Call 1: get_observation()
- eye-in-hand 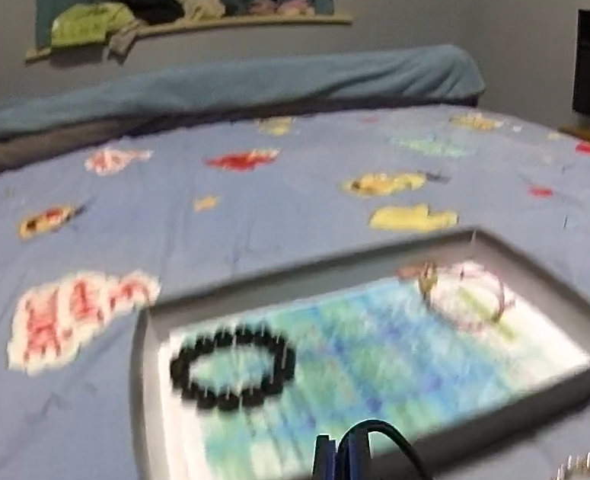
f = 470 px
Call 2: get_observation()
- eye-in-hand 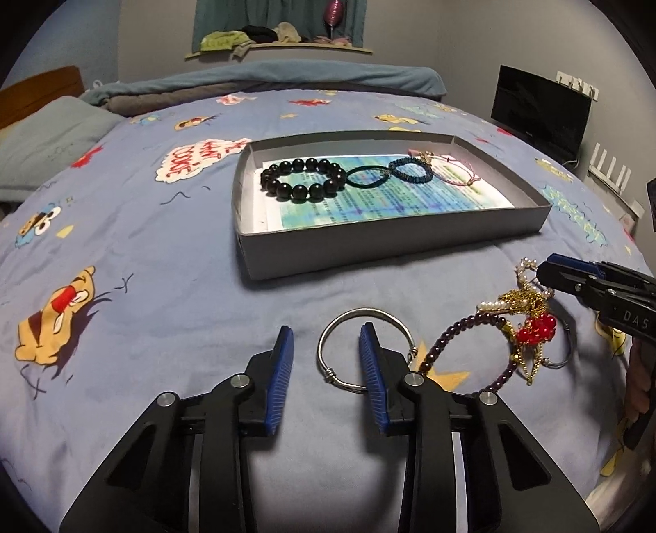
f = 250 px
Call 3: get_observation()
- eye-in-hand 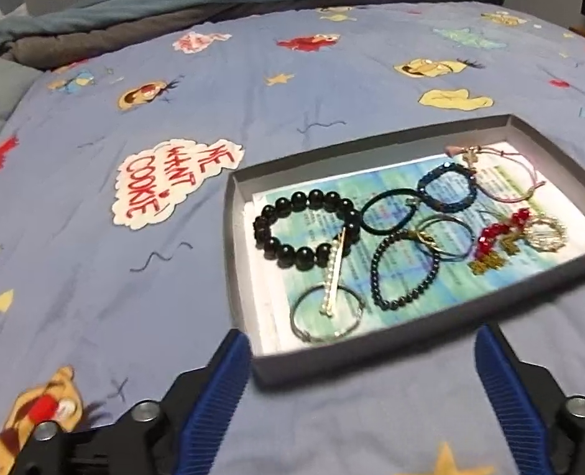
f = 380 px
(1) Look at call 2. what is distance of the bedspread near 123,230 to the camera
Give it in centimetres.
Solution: Roughly 18.3 cm from the viewpoint.
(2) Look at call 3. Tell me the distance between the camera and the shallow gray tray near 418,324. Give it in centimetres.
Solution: It's 20.2 cm away.
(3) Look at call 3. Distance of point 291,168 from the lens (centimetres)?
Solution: 34.3 cm or so.
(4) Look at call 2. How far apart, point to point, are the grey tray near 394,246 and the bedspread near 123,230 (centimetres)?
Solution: I'd say 24.3 cm.
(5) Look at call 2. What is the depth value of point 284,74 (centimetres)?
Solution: Roughly 84.5 cm.
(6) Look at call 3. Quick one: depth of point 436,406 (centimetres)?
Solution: It's 18.8 cm away.
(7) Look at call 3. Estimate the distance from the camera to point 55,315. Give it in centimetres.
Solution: Maybe 27.5 cm.
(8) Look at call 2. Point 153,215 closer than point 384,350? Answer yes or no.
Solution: no
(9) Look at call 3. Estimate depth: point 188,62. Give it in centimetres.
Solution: 70.7 cm.
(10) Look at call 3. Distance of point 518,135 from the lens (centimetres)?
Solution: About 33.4 cm from the camera.
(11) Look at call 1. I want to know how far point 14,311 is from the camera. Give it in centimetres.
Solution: Depth: 40.1 cm.
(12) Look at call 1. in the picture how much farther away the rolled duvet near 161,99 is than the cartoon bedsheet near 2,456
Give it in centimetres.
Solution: 88.6 cm.
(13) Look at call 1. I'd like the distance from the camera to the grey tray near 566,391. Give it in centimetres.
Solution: 22.3 cm from the camera.
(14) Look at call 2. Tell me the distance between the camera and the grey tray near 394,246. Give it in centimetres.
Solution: Its depth is about 15.9 cm.
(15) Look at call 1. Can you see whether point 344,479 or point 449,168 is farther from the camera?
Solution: My answer is point 449,168.
